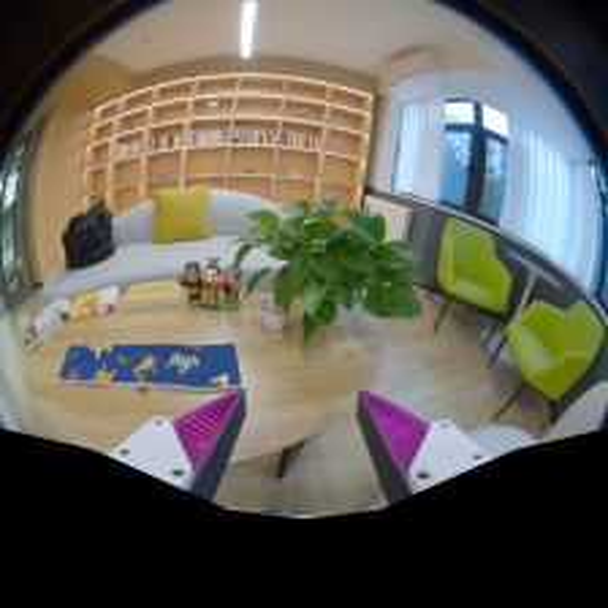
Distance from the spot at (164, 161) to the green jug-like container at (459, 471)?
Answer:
I can't see the green jug-like container here.
Is there a potted green plant in view?
Answer:
Yes.
Where in the image do you see a bookshelf, and how far from the camera (in feet)?
Answer:
(232, 137), 7.4 feet
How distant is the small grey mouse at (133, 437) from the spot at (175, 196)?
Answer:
I don't see a small grey mouse.
As seen in the photo, which lies farther from the camera: the round wooden table at (313, 367) or the spot at (443, 278)?
Answer:
The spot at (443, 278).
